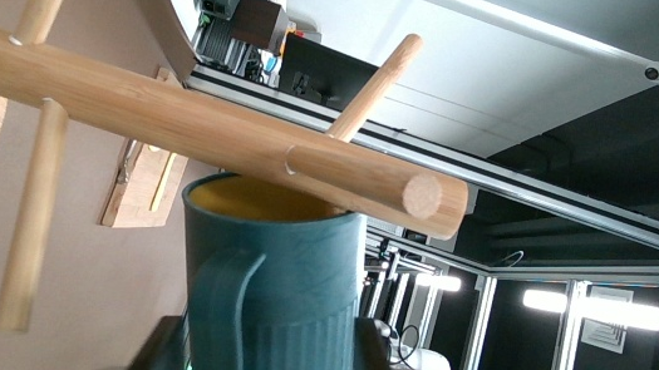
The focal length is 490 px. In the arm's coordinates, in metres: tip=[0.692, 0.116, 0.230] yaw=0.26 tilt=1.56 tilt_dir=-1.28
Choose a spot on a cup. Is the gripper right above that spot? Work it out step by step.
Cup: at (271, 320)
Where the gripper would land: (269, 339)
Error right in the picture ≈ 0.011 m
Error up in the picture ≈ 0.011 m
Picture right, in the arm's axes = (cos(yaw), sin(yaw)) = (cos(0.26), sin(0.26)) = (0.966, 0.257)
Picture up, in the arm's axes = (-sin(yaw), cos(yaw)) = (-0.257, 0.966)
Move = error right × picture right + error up × picture up = 0.011 × (0.966, 0.257) + 0.011 × (-0.257, 0.966) = (0.008, 0.013) m
Goal = tip + move = (0.692, 0.116) + (0.008, 0.013) = (0.700, 0.129) m
Distance to move = √(0.008² + 0.013²) = 0.015 m
Lined up (within 0.02 m)? 0.015 < 0.02, so yes
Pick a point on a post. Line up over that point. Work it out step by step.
Post: at (171, 119)
Where the gripper would land: (269, 339)
Error right in the picture ≈ 0.061 m (measured in the arm's xy plane; from this camera angle, the point appears left of the landing spot)
Error up in the picture ≈ -0.015 m (measured in the arm's xy plane; from this camera angle, the point appears above the landing spot)
Picture right, in the arm's axes = (cos(yaw), sin(yaw)) = (cos(0.26), sin(0.26)) = (0.966, 0.257)
Picture up, in the arm's axes = (-sin(yaw), cos(yaw)) = (-0.257, 0.966)
Move = error right × picture right + error up × picture up = 0.061 × (0.966, 0.257) + (-0.015) × (-0.257, 0.966) = (0.063, 0.001) m
Goal = tip + move = (0.692, 0.116) + (0.063, 0.001) = (0.755, 0.117) m
Distance to move = √(0.063² + 0.001²) = 0.063 m
Lined up already (within 0.02 m)? 0.063 ≥ 0.02, so no
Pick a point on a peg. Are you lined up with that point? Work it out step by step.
Peg: at (370, 88)
Where the gripper would land: (269, 339)
Error right in the picture ≈ 0.098 m
Error up in the picture ≈ -0.053 m (measured in the arm's xy plane; from this camera angle, the point appears above the landing spot)
Picture right, in the arm's axes = (cos(yaw), sin(yaw)) = (cos(0.26), sin(0.26)) = (0.966, 0.257)
Picture up, in the arm's axes = (-sin(yaw), cos(yaw)) = (-0.257, 0.966)
Move = error right × picture right + error up × picture up = 0.098 × (0.966, 0.257) + (-0.053) × (-0.257, 0.966) = (0.108, -0.026) m
Goal = tip + move = (0.692, 0.116) + (0.108, -0.026) = (0.800, 0.090) m
Distance to move = √(0.108² + (-0.026)²) = 0.111 m
Lined up (within 0.02 m)? 0.111 ≥ 0.02, so no
